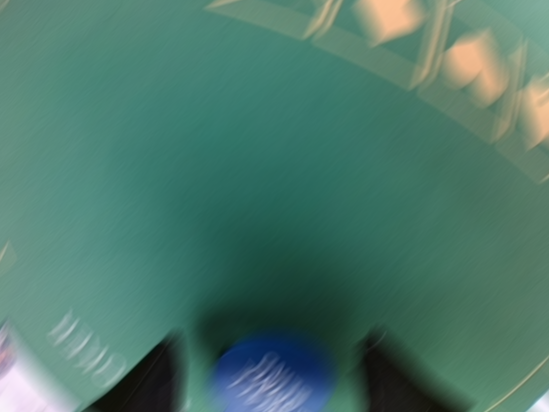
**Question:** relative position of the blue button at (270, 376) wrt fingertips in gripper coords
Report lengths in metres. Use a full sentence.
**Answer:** To land the fingertips on the blue button at (270, 376), translate the gripper 0.000 meters left, 0.015 meters down and 0.001 meters back.

